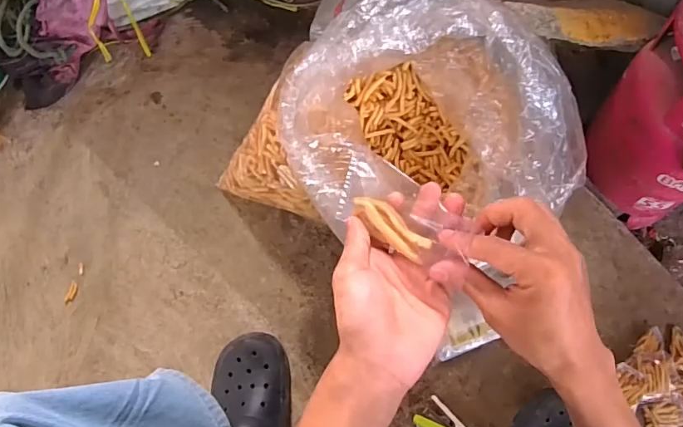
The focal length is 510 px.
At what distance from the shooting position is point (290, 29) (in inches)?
38.79

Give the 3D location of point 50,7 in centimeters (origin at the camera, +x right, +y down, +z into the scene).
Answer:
(-58.1, -42.3, 84.4)

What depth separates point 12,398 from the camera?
12.11 inches

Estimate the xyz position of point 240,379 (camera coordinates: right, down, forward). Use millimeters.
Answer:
(-140, 229, 670)

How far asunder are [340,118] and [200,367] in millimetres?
433

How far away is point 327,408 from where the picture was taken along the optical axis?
0.33m

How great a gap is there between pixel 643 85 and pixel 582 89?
0.26 m

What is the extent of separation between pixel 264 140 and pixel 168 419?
40.8 centimetres

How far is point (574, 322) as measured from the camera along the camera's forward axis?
0.31 meters

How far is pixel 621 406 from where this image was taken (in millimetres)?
307

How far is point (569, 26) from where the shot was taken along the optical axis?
0.68 m

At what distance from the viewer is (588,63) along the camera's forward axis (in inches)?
33.62

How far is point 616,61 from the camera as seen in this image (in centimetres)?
90.3

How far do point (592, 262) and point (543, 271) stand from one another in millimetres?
590

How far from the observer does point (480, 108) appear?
24.62 inches

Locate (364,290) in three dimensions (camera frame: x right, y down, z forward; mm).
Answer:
(16, 52, 338)
